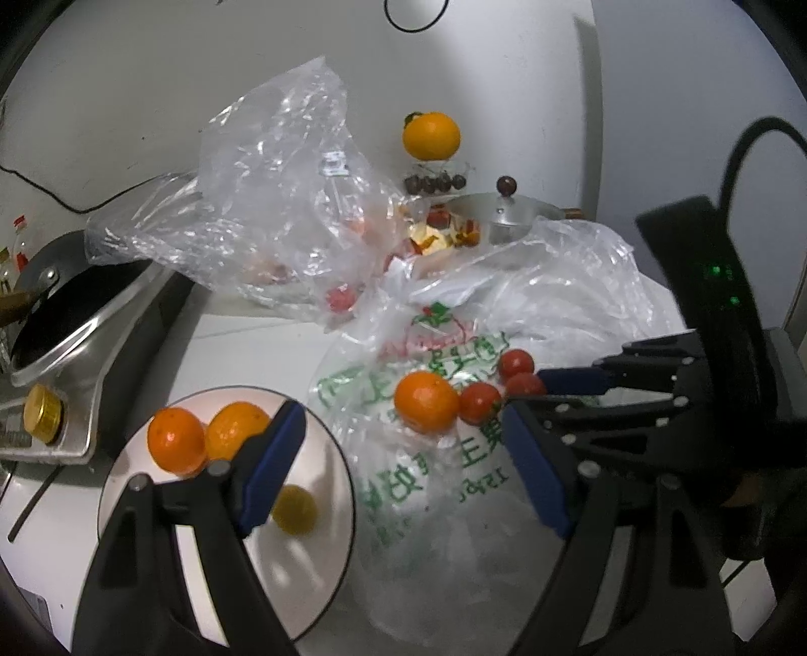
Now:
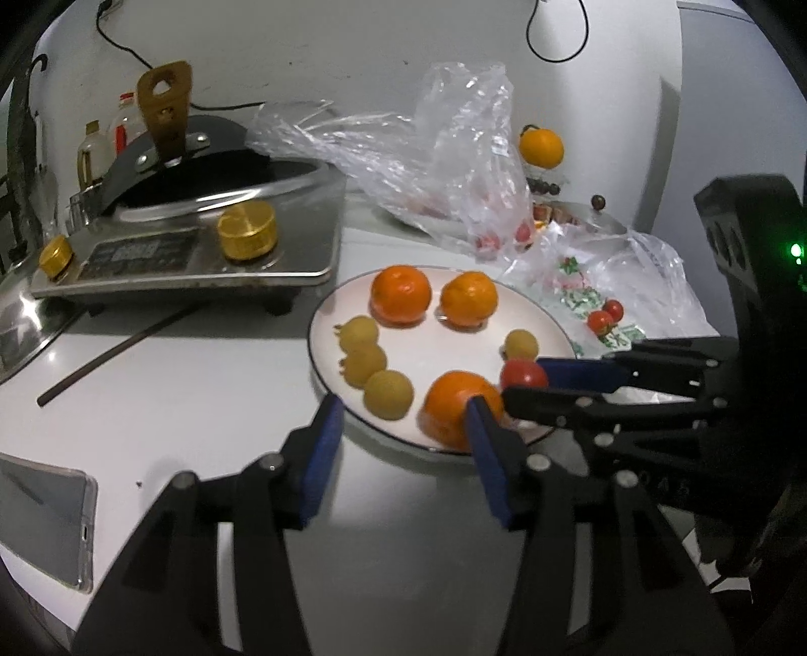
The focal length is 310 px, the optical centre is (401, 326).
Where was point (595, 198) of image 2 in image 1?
[502, 181]
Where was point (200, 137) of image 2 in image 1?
[50, 272]
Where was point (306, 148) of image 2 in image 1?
[131, 249]
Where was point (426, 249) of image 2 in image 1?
[275, 325]
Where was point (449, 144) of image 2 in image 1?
[242, 199]
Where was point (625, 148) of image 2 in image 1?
[550, 106]
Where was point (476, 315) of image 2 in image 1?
hidden
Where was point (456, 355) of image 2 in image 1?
hidden
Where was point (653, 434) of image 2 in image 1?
on the gripper
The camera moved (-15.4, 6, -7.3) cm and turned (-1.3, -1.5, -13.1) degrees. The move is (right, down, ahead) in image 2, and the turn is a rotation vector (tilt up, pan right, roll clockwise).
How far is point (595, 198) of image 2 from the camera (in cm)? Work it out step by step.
Match in image 1: (502, 181)
Lens distortion: too large to triangulate
Depth ≈ 42.4 cm
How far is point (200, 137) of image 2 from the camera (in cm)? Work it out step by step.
Match in image 1: (50, 272)
Lens distortion: too large to triangulate
Depth ≈ 25.8 cm
